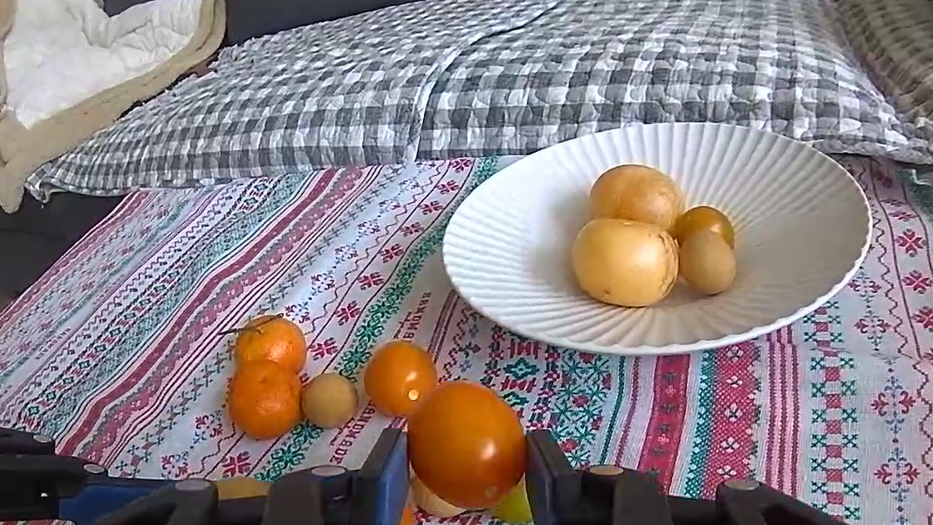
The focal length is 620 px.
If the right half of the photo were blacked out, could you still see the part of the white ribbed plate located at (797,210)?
No
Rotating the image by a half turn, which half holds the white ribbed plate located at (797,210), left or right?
Left
